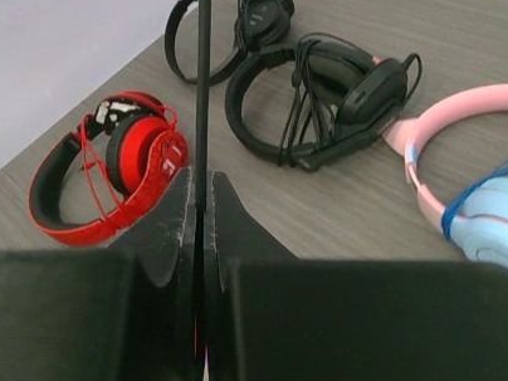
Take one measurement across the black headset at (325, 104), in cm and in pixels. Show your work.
True size ≈ 18.5 cm
Opposite edges: (227, 84), (394, 119)
Size in the image = √((394 − 227)² + (119 − 84)²) = 171 px
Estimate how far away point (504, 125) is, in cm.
47.0
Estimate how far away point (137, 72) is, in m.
0.713
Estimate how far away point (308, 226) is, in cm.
46.6
